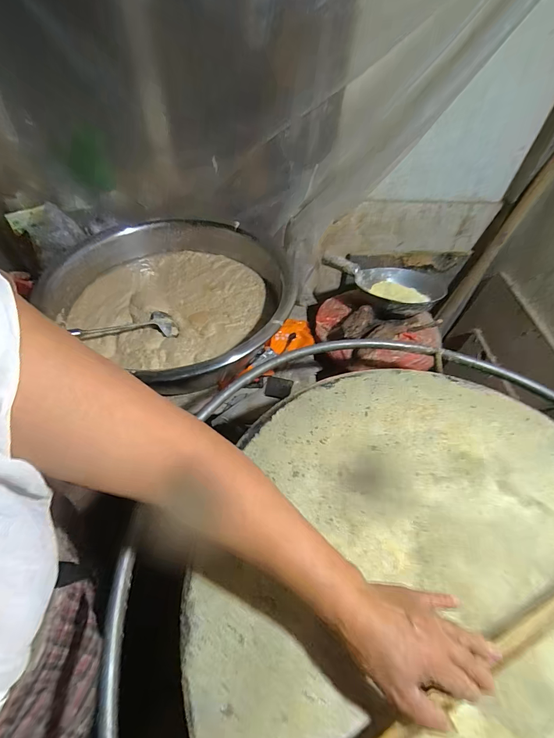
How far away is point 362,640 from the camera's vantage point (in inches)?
11.51

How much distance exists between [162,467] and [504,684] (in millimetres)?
412

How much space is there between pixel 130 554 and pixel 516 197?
1225 mm

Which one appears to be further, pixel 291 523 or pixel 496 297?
pixel 496 297

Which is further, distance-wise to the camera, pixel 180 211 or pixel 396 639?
pixel 180 211

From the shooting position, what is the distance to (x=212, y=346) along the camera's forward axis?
79.6 cm

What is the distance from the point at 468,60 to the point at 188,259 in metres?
0.797

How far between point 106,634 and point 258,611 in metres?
0.169

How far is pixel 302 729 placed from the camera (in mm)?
312

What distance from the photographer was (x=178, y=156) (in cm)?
98.5

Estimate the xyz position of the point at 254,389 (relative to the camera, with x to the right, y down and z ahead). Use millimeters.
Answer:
(-54, 50, 805)

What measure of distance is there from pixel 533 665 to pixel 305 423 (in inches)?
14.31

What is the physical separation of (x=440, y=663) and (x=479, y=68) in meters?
1.009

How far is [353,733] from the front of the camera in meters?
0.312

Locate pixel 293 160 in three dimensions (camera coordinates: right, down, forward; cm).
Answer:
(4.5, -56.4, 89.5)

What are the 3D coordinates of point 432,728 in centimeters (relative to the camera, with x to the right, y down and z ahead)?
(13.1, 30.3, 27.9)

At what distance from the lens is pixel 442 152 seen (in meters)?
0.847

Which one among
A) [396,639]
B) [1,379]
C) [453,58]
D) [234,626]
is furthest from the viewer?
[453,58]

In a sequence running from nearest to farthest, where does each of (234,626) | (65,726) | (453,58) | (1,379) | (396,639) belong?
(1,379) → (396,639) → (234,626) → (65,726) → (453,58)

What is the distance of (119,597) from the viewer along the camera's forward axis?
15.45 inches

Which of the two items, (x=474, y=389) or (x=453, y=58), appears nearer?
(x=474, y=389)

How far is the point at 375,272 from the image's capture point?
0.955m

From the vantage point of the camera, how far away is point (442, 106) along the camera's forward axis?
2.425ft
